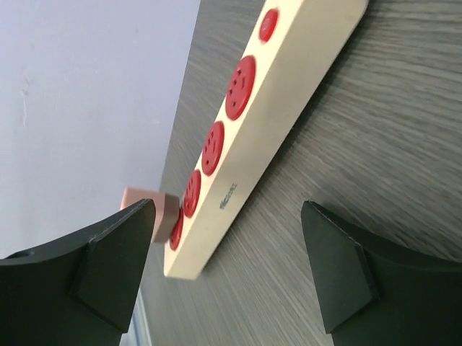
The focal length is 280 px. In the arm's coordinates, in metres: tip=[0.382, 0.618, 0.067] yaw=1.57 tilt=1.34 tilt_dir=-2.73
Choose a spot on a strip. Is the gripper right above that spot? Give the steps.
Strip: at (267, 122)
Spot straight below the gripper: (281, 210)
Offset right in the picture ≈ 0.019 m (measured parallel to the ground, though from here the point appears left of the landing spot)
Offset up in the picture ≈ 0.043 m
Picture right, in the arm's axes = (cos(yaw), sin(yaw)) = (cos(1.57), sin(1.57)) = (0.001, 1.000)
Picture up, in the arm's axes = (-sin(yaw), cos(yaw)) = (-1.000, 0.001)
Move = offset right · picture right + offset up · picture up = 0.019 · (0.001, 1.000) + 0.043 · (-1.000, 0.001) = (-0.043, 0.019) m
New position = tip + move = (0.382, 0.618) + (-0.043, 0.019) = (0.339, 0.637) m
Length of the move = √((-0.043)² + 0.019²) = 0.047 m
Lined up (within 0.02 m)? 0.047 ≥ 0.02, so no
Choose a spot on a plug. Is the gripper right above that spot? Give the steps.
Plug: at (167, 218)
Spot straight below the gripper: (281, 210)
Offset right in the picture ≈ -0.087 m
Offset up in the picture ≈ -0.001 m
Picture right, in the arm's axes = (cos(yaw), sin(yaw)) = (cos(1.57), sin(1.57)) = (0.001, 1.000)
Picture up, in the arm's axes = (-sin(yaw), cos(yaw)) = (-1.000, 0.001)
Move = offset right · picture right + offset up · picture up = -0.087 · (0.001, 1.000) + (-0.001) · (-1.000, 0.001) = (0.001, -0.087) m
New position = tip + move = (0.382, 0.618) + (0.001, -0.087) = (0.383, 0.531) m
Length of the move = √(0.001² + (-0.087)²) = 0.087 m
Lined up (within 0.02 m)? 0.087 ≥ 0.02, so no
